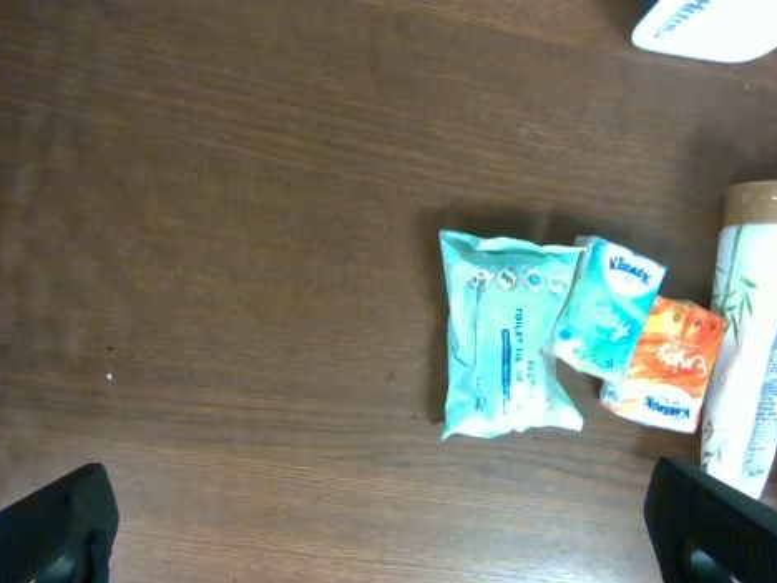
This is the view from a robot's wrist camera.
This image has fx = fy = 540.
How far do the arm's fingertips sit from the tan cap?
about 0.322 m
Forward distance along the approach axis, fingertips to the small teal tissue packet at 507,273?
about 0.210 m
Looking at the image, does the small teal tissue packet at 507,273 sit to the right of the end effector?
yes
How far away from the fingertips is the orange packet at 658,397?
about 0.284 m
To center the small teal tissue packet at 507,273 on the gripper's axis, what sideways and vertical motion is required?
right: 0.069 m / down: 0.048 m
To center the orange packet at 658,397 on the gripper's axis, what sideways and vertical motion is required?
right: 0.166 m / down: 0.124 m
